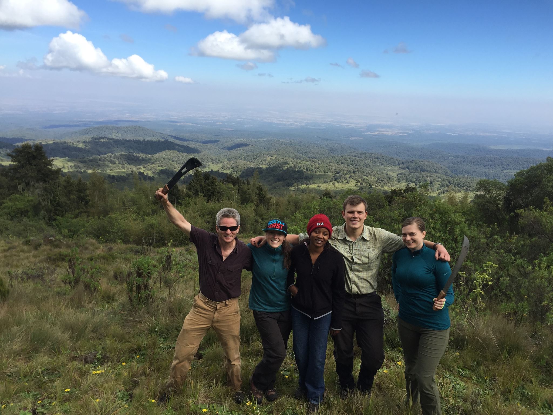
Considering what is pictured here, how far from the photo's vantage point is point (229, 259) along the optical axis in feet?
9.84

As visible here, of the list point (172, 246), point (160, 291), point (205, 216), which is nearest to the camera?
point (160, 291)

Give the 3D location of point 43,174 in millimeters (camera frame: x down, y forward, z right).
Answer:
(-4154, 38625, -29491)

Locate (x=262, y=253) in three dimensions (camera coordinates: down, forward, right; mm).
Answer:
(449, 3012, -140)

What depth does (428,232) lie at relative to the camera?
28.3 ft

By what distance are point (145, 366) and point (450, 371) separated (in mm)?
3664

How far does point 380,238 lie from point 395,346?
217 cm

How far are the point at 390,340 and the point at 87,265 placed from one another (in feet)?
24.4

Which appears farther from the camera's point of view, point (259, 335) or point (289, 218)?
point (289, 218)

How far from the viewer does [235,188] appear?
42.3 meters

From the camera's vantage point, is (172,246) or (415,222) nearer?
(415,222)

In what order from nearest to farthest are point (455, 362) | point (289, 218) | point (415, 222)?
point (415, 222)
point (455, 362)
point (289, 218)

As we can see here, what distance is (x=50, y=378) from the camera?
10.6 feet

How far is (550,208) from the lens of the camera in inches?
589

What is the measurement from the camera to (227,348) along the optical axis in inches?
121

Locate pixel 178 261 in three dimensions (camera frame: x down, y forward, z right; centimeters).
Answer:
(177, 1009, -323)

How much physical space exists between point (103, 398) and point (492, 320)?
16.8ft

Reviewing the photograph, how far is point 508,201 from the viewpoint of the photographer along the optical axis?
70.2 ft

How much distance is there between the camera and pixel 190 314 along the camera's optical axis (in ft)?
9.93

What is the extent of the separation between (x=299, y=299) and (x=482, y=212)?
23573 millimetres

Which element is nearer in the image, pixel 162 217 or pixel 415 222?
pixel 415 222

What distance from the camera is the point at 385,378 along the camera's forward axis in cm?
347

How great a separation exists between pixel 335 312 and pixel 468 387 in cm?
197
